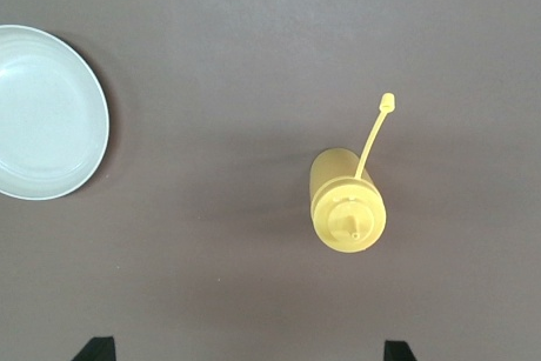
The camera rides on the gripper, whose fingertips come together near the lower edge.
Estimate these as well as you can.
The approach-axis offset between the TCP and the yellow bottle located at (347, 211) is 213 mm.
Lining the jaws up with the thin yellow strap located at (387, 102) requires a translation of 88 mm right and 99 mm up.
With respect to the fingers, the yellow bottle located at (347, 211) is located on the right.
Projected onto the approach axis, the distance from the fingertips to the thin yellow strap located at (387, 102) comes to 181 mm.
